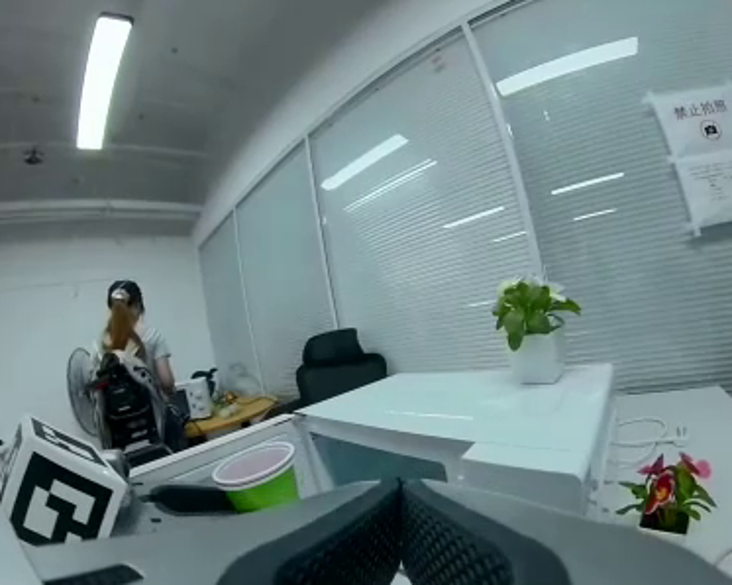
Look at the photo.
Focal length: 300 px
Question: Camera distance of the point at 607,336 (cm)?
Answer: 82.8 cm.

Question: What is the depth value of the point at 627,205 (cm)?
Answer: 77.6 cm.

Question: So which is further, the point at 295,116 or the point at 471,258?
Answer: The point at 295,116.

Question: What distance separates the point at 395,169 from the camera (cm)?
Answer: 143.6 cm.

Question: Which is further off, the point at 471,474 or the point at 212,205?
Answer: The point at 212,205.

